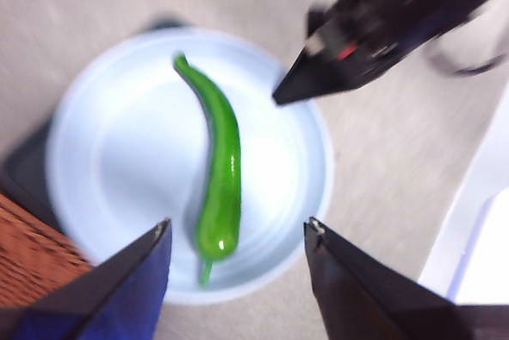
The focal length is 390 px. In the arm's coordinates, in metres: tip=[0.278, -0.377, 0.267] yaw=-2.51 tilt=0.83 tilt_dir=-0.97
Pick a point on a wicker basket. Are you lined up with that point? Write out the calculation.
Wicker basket: pixel (35, 260)
Spot straight below the gripper: (231, 307)
Offset right in the picture ≈ -0.165 m
Offset up in the picture ≈ 0.034 m
Picture right, in the arm's axes = (cos(yaw), sin(yaw)) = (cos(-2.51), sin(-2.51)) = (-0.807, -0.590)
Picture up, in the arm's axes = (-sin(yaw), cos(yaw)) = (0.590, -0.807)
Move = offset right × picture right + offset up × picture up = -0.165 × (-0.807, -0.590) + 0.034 × (0.590, -0.807) = (0.153, 0.070) m
Target = tip + move = (0.278, -0.377) + (0.153, 0.070) = (0.431, -0.307) m
Length of the move = √(0.153² + 0.070²) = 0.168 m
Lined up (within 0.02 m)? 0.168 ≥ 0.02, so no
